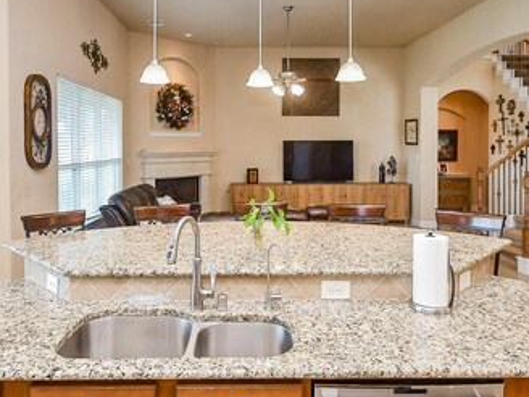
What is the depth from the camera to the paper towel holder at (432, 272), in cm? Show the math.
Edge pixels: (433, 231), (432, 312)
Physical span across the line of sight ≈ 34.0 cm
Apparent span = √((433 − 432)² + (312 − 231)²) = 81 px
Focal length ≈ 470 px
Distance from the camera = focal length × physical span ÷ apparent span = 470 × 34.0 ÷ 81 = 197.3 cm
